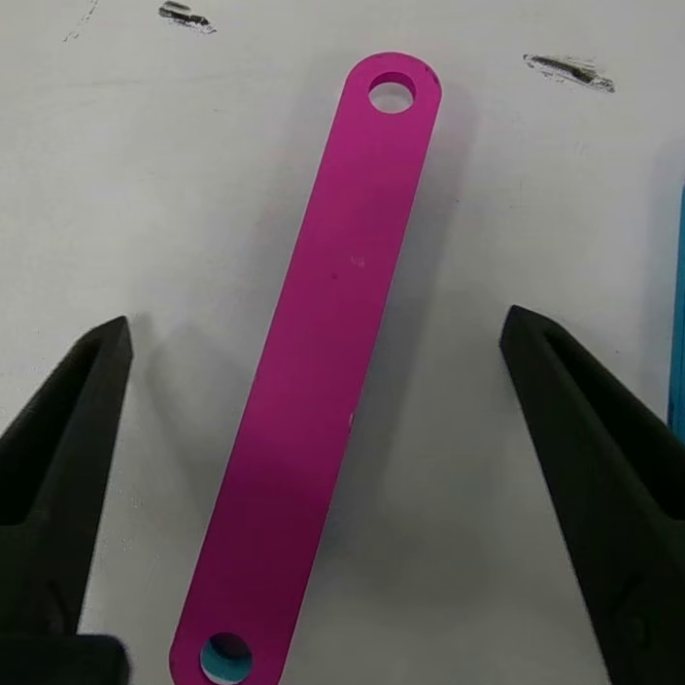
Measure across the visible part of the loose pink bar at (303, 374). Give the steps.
Actual size ≈ 2.0 cm
Edges: (260, 362), (361, 391)
Size in the image = √((361 - 260)² + (391 - 362)²) = 105 px
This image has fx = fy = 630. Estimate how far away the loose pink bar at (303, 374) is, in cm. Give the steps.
Distance = focal length · actual size / size in the image = 630 · 2.0 / 105 = 12.0 cm
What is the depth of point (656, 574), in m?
0.076
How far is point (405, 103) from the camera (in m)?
0.140
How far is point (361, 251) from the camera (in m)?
0.123
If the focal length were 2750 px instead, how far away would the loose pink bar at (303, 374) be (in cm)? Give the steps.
Distance = focal length · actual size / size in the image = 2750 · 2.0 / 105 = 52.4 cm
